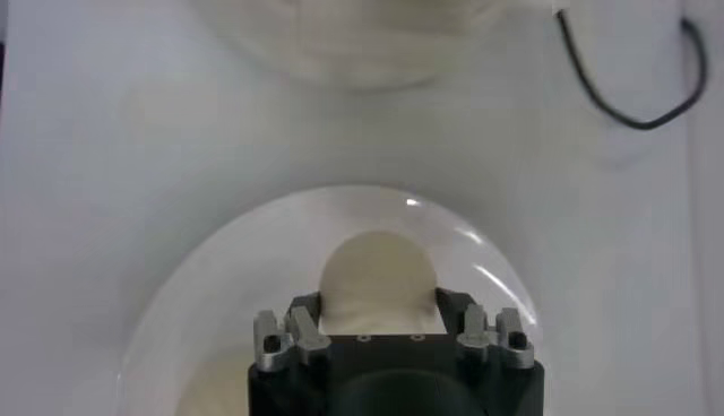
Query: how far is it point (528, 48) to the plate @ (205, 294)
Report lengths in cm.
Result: Around 34.6 cm.
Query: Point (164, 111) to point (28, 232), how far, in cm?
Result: Around 12.1 cm.
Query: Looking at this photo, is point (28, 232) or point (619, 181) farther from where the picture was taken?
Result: Point (619, 181).
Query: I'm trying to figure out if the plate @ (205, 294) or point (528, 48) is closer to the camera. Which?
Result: The plate @ (205, 294).
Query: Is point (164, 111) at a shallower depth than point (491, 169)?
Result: Yes.
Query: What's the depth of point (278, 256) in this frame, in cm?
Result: Around 26.7 cm.
